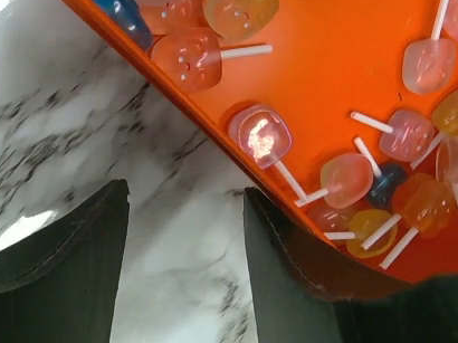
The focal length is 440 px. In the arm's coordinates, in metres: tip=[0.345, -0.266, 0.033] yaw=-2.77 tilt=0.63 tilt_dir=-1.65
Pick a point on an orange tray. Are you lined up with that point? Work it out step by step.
Orange tray: at (341, 37)
Spot straight below the gripper: (172, 181)
Offset right in the picture ≈ 0.061 m
Offset up in the picture ≈ 0.051 m
Picture right, in the arm's axes = (cos(yaw), sin(yaw)) = (cos(-2.77), sin(-2.77)) = (-0.932, -0.363)
Picture up, in the arm's axes = (-sin(yaw), cos(yaw)) = (0.363, -0.932)
Move = offset right × picture right + offset up × picture up = 0.061 × (-0.932, -0.363) + 0.051 × (0.363, -0.932) = (-0.038, -0.070) m
Goal = tip + move = (0.345, -0.266) + (-0.038, -0.070) = (0.307, -0.336) m
Length of the move = √((-0.038)² + (-0.070)²) = 0.080 m
Lined up (within 0.02 m)? 0.080 ≥ 0.02, so no
